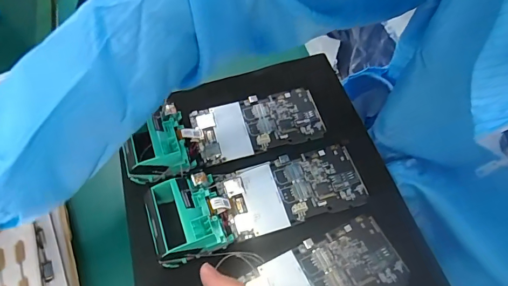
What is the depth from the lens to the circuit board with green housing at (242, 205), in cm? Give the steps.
Opposite edges: (150, 229), (355, 166)
Physical size across the view ≈ 19.1 cm
Apparent size = √((355 − 150)² + (229 − 166)²) = 214 px
Focal length ≈ 380 px
Depth = focal length × physical size / apparent size = 380 × 19.1 / 214 = 33.9 cm
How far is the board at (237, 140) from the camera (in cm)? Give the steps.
Opposite edges: (123, 152), (314, 101)
Physical size across the view ≈ 19.6 cm
Apparent size = √((314 − 123)² + (152 − 101)²) = 198 px
Depth = focal length × physical size / apparent size = 380 × 19.6 / 198 = 37.6 cm
